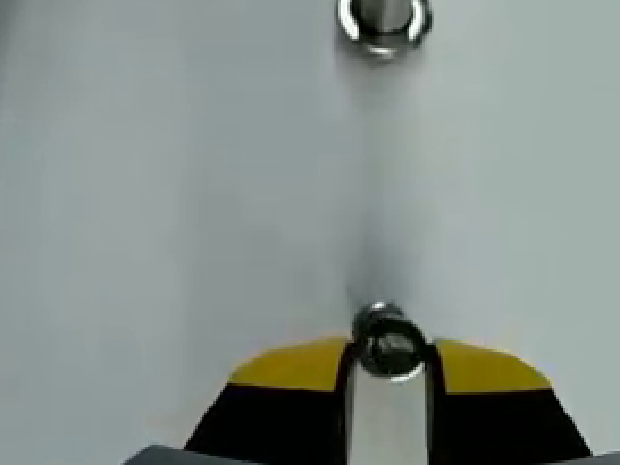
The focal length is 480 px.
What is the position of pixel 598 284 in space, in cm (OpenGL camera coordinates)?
(11.2, -2.6, -16.7)

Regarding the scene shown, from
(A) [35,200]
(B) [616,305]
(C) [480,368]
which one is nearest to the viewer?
(C) [480,368]

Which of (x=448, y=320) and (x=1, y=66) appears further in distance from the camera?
(x=1, y=66)

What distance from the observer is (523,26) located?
0.574 ft

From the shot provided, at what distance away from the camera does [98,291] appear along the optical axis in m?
0.181

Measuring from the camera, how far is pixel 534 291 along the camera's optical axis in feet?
0.554

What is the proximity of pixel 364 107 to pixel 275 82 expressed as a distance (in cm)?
3.6

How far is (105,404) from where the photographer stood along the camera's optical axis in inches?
7.03

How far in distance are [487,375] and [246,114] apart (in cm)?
13.2

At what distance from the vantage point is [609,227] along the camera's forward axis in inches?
6.60

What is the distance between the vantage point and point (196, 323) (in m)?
0.178

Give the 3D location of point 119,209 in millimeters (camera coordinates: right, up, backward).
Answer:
(-76, 6, -182)

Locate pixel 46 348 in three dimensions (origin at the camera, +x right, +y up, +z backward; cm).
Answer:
(-11.3, -5.5, -18.2)

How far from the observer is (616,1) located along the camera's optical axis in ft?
0.565

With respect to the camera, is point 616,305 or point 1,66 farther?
point 1,66

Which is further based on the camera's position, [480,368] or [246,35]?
[246,35]

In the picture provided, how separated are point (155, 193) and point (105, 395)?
0.284 ft

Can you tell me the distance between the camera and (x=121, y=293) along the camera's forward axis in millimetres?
180

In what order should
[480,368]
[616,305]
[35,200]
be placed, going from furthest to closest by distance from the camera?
1. [35,200]
2. [616,305]
3. [480,368]

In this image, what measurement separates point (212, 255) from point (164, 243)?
0.020 meters

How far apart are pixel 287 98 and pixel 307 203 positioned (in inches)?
1.62

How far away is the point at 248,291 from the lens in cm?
17.7

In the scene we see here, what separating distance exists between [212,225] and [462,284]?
0.095 meters
